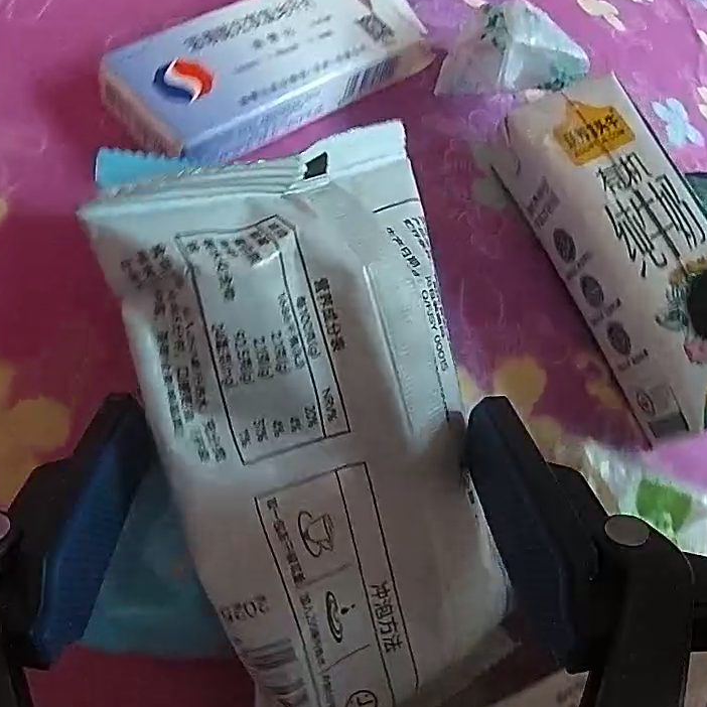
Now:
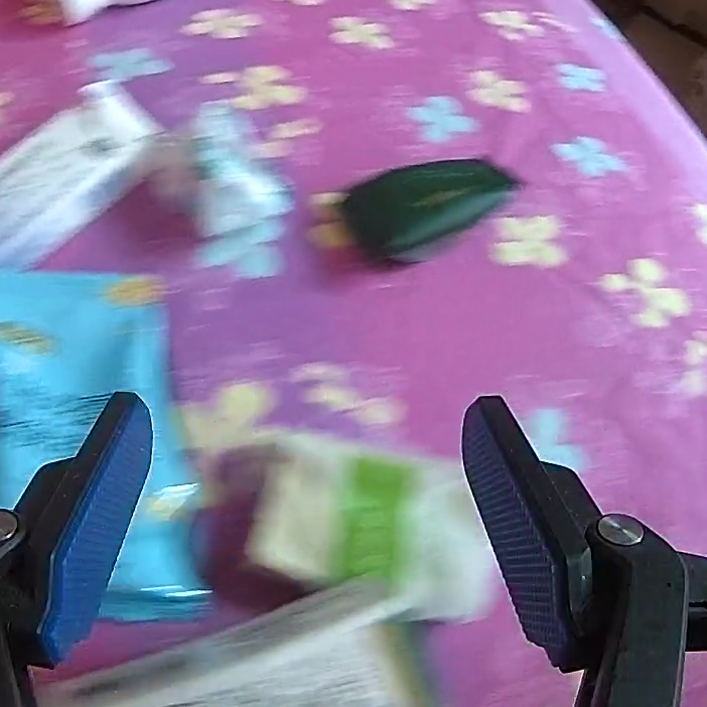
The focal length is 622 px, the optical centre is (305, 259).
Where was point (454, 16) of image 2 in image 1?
[674, 23]
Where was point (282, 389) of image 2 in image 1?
[550, 373]
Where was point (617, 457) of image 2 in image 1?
out of view
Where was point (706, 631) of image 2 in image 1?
on the gripper
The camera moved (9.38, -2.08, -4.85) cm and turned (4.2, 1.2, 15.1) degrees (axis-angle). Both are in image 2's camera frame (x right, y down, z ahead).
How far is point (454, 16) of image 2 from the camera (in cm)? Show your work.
Same point in image 1: (674, 23)
Lens distortion: too large to triangulate
Estimated depth ~ 42.9 cm
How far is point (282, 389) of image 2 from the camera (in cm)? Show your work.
Same point in image 1: (550, 373)
Lens distortion: too large to triangulate
Estimated depth ~ 23.1 cm
